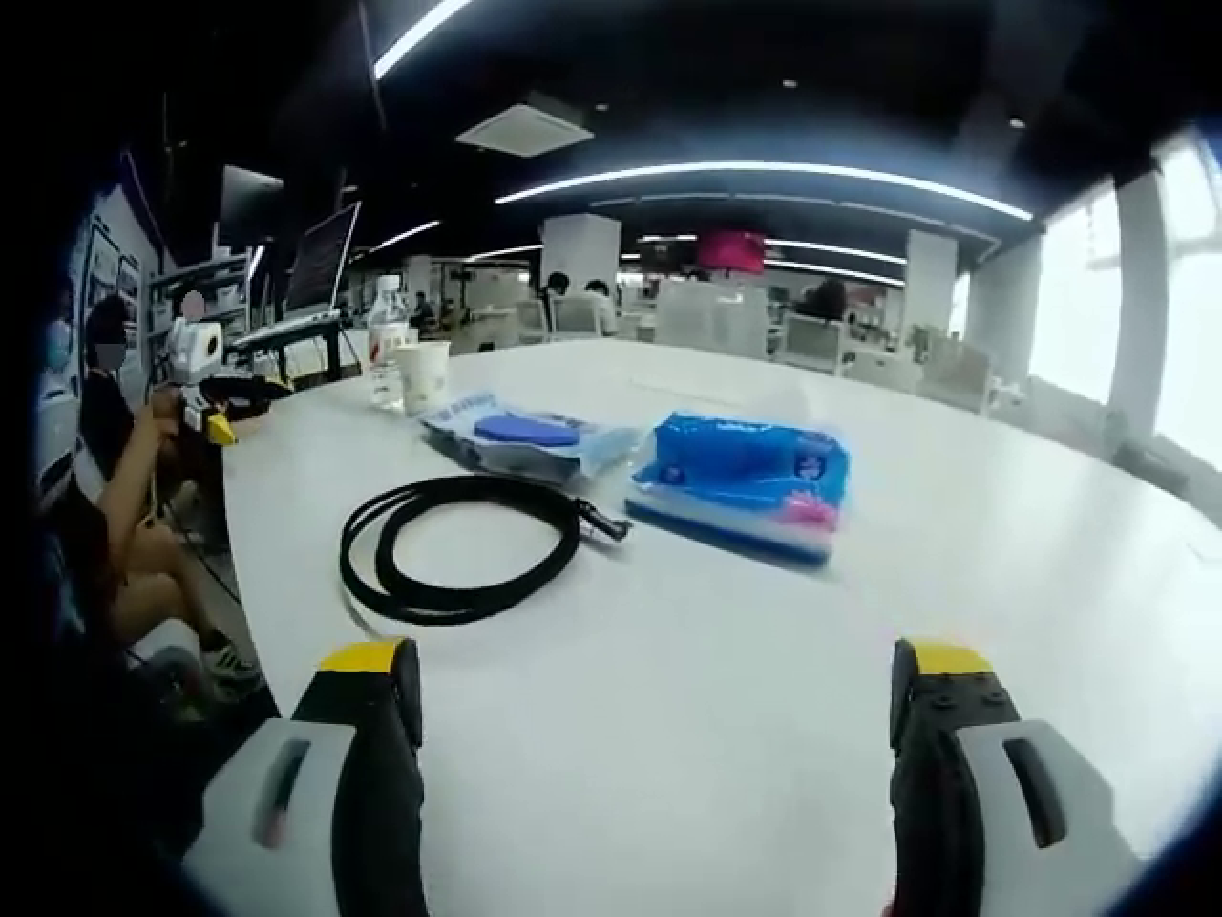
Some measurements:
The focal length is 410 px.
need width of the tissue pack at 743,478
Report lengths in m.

roughly 0.077 m

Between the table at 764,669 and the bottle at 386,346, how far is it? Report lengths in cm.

roughly 52.9 cm

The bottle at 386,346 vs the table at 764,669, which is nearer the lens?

the table

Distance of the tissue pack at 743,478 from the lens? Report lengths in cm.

roughly 25.2 cm

